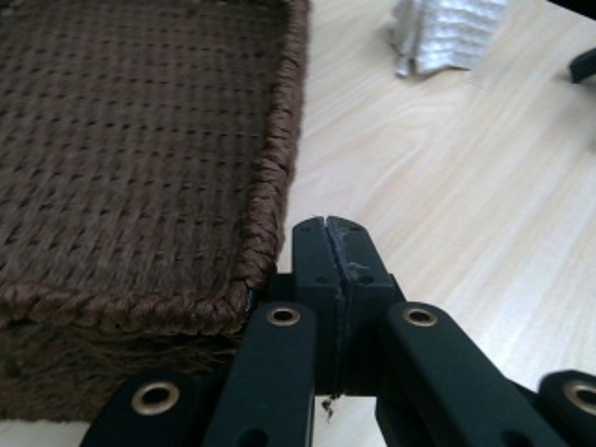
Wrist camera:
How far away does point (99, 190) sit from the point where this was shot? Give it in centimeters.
Depth: 24.6cm.

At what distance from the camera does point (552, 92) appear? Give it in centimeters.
That's 37.0cm.

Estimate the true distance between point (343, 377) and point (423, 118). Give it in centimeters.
The distance is about 28.7cm.

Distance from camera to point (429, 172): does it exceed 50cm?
no

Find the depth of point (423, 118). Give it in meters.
I'd say 0.330m.

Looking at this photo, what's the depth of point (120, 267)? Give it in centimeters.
It's about 21.8cm away.

